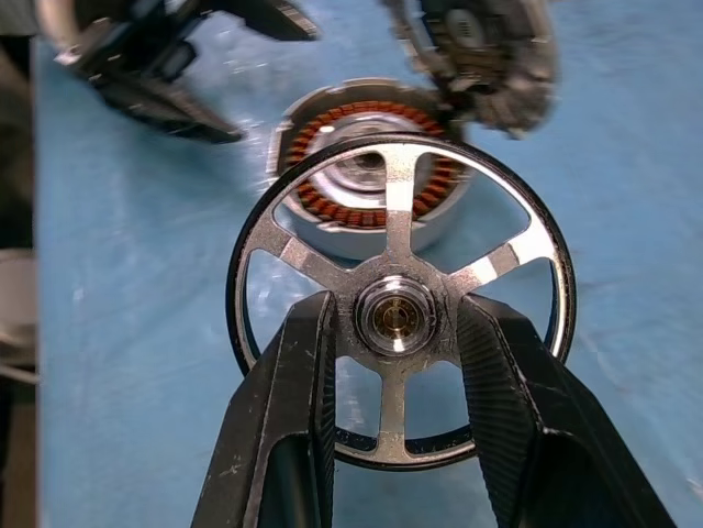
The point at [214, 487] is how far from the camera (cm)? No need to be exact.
6 centimetres.

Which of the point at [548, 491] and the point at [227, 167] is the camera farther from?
The point at [227, 167].

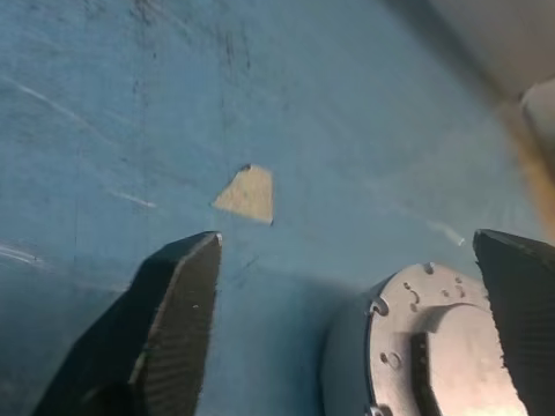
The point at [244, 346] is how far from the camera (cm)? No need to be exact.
15 centimetres.

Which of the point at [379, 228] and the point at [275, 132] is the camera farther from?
The point at [379, 228].

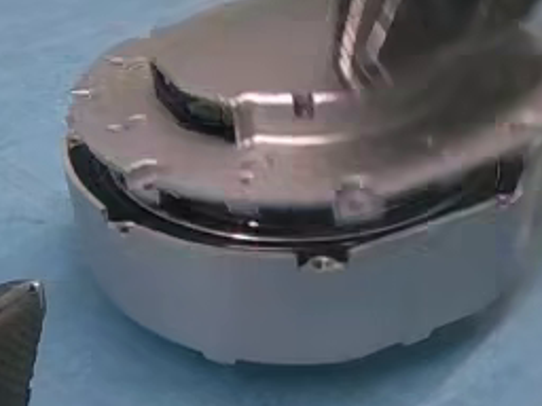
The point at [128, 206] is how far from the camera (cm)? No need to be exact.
15 centimetres.

